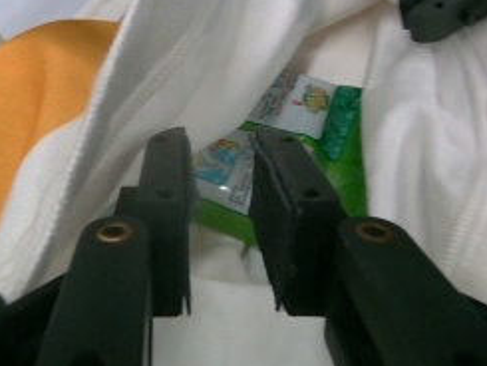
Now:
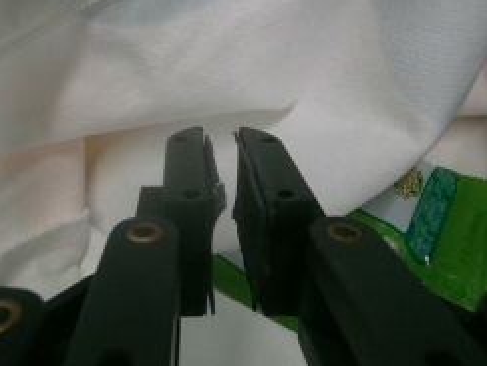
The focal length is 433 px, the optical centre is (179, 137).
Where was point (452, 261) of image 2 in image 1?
[360, 156]
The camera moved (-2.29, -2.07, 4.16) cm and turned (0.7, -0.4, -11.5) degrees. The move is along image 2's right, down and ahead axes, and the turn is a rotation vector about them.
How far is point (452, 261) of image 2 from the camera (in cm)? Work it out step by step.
Match in image 1: (360, 156)
Lens distortion: small
Without the rotation = (360, 156) rotated by (-0.7, 0.4, 11.5) degrees = (356, 197)
Parallax in x = 356 - 452 = -96 px
Pixels from centre = 356 - 179 = 177 px
Depth = (focal length * move right - pixels from centre * move ahead) / parallax = (433 * (-2.29) - 177 * 4.16) / (-96) = (-991.57 - 736.32) / (-96) = -1727.89 / (-96) = 18.0 cm
